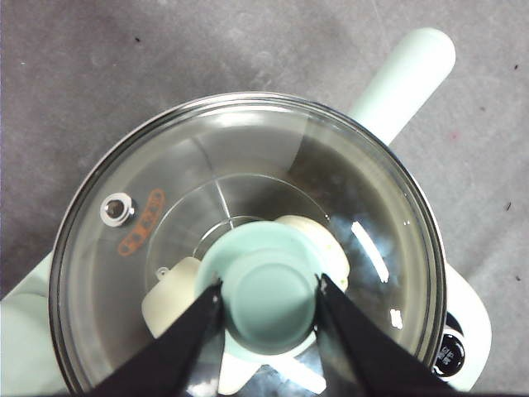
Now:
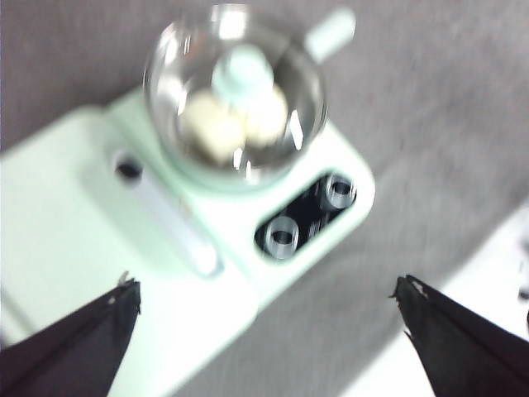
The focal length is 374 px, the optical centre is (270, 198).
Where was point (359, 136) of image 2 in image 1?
[440, 204]
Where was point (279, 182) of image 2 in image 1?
hidden
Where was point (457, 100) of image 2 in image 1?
out of view
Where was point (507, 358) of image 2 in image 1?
on the gripper
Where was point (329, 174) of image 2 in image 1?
hidden
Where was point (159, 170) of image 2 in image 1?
hidden
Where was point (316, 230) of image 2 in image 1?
out of view
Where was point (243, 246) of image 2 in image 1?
out of view
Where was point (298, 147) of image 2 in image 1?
hidden
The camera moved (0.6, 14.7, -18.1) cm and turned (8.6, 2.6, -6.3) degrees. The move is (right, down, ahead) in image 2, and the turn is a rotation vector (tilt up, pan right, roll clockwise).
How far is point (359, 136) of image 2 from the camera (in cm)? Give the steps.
Same point in image 1: (440, 204)
Lens distortion: small
Without the rotation = (440, 204) rotated by (-8.6, -2.6, 6.3) degrees = (418, 278)
Parallax in y = 278 - 136 = 142 px
Pixels from centre = 278 - 198 = 80 px
Depth = (focal length * move down - pixels from centre * move ahead) / parallax = (374 * 14.7 - 80 * (-18.1)) / 142 = (5497.8 - (-1448)) / 142 = 6945.8 / 142 = 48.9 cm
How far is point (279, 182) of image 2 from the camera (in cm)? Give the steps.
Same point in image 1: hidden, so can't triangulate
Depth ~ 39.1 cm
